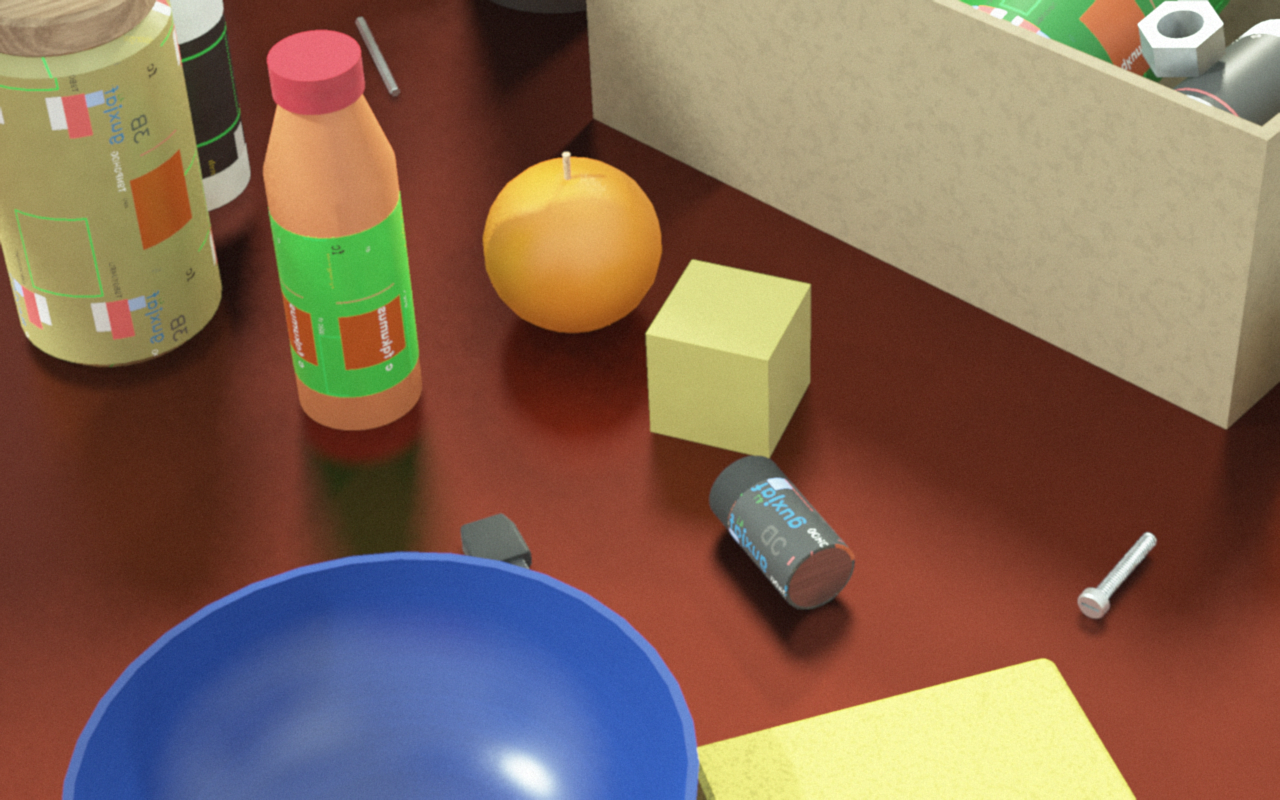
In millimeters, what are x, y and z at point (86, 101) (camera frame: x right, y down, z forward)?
(-184, -99, 865)

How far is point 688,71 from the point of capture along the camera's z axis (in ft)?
3.27

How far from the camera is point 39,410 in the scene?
0.93 m

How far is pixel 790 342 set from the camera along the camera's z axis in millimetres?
885

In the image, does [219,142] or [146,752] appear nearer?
[146,752]

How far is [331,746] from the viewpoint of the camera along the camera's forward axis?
78.0 cm

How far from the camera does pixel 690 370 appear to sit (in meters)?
0.88

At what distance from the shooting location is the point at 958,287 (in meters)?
0.95

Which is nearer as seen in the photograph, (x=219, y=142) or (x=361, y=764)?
(x=361, y=764)

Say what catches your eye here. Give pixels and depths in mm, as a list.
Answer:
- bolt (1100, 595): 822 mm
- battery (781, 532): 827 mm

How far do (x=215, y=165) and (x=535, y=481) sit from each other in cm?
21.1

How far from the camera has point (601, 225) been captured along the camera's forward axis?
911mm

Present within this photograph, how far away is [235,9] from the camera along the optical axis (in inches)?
44.47

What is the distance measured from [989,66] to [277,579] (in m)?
0.30

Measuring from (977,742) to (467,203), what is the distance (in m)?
0.36

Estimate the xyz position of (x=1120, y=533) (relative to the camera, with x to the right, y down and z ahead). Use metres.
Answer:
(0.158, 0.044, 0.857)

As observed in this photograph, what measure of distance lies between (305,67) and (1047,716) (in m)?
0.31

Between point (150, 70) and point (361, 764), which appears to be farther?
point (150, 70)
